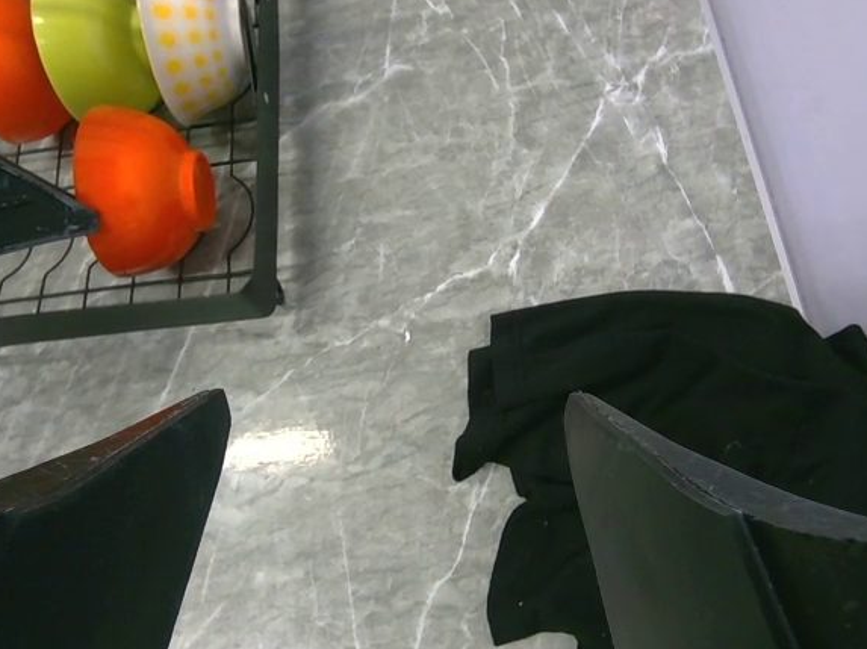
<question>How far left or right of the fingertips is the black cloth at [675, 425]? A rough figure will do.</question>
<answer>164 mm to the right</answer>
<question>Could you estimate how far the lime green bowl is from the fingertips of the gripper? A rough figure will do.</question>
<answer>approximately 389 mm</answer>
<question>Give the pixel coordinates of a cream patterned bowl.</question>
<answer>[191, 32]</answer>
